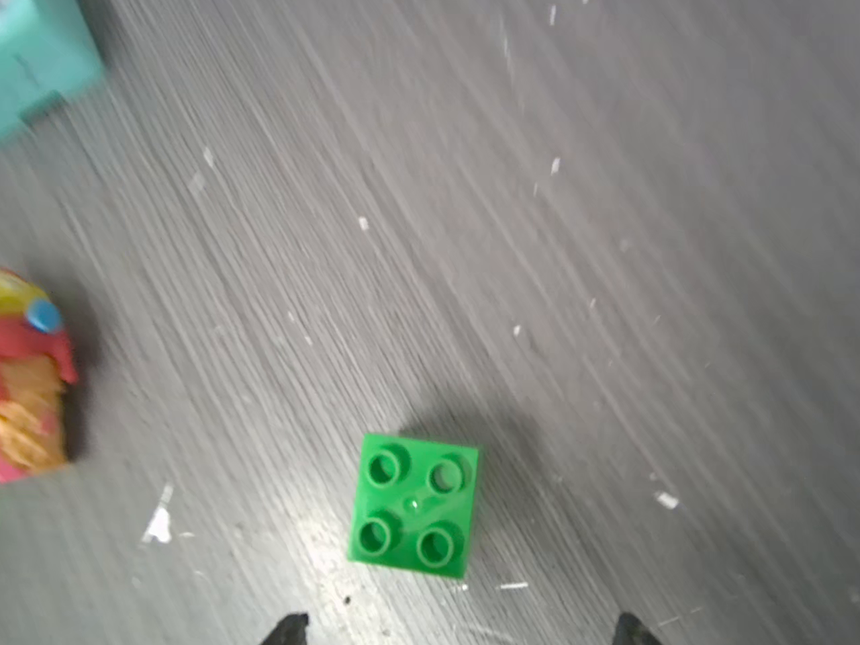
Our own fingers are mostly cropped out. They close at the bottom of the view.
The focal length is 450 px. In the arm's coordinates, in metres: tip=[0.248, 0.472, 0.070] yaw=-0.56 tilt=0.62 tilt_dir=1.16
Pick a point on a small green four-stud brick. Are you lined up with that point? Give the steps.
Small green four-stud brick: at (413, 506)
Where the gripper would land if lowered vertically: (486, 567)
Error right in the picture ~ -0.017 m
Error up in the picture ~ 0.023 m
Picture right, in the arm's axes = (cos(yaw), sin(yaw)) = (cos(-0.56), sin(-0.56)) = (0.847, -0.531)
Picture up, in the arm's axes = (-sin(yaw), cos(yaw)) = (0.531, 0.847)
Move = error right * picture right + error up * picture up = -0.017 * (0.847, -0.531) + 0.023 * (0.531, 0.847) = (-0.002, 0.029) m
Goal = tip + move = (0.248, 0.472) + (-0.002, 0.029) = (0.246, 0.501) m
Distance to move = sqrt((-0.002)**2 + 0.029**2) = 0.029 m
Lined up (within 0.02 m)? 0.029 >= 0.02, so no
